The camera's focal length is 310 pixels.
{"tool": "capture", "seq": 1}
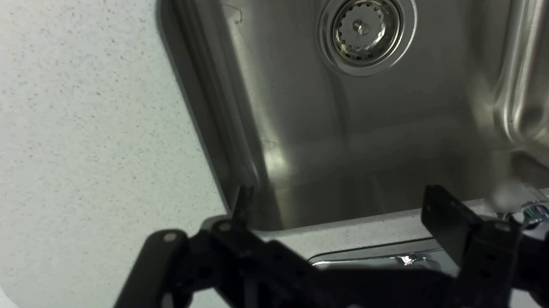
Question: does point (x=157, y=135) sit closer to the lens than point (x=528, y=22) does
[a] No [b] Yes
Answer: b

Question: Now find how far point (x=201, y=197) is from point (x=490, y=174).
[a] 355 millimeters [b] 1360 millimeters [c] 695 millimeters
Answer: a

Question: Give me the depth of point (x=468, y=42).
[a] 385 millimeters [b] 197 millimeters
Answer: a

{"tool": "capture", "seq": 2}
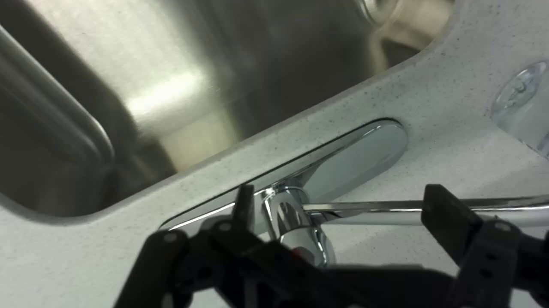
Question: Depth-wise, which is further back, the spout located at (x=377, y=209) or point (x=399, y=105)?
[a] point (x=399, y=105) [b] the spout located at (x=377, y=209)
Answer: a

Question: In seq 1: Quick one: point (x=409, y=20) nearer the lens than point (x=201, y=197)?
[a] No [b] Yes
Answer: a

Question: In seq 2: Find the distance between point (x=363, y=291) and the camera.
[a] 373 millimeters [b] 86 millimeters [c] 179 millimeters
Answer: b

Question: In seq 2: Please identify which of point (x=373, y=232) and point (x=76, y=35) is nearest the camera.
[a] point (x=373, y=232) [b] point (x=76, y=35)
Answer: b

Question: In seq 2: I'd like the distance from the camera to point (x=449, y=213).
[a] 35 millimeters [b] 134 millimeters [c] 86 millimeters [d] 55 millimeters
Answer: b

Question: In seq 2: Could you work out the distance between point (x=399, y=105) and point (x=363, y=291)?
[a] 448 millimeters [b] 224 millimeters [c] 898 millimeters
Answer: b

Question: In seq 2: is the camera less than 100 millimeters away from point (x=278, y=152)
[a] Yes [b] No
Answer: b

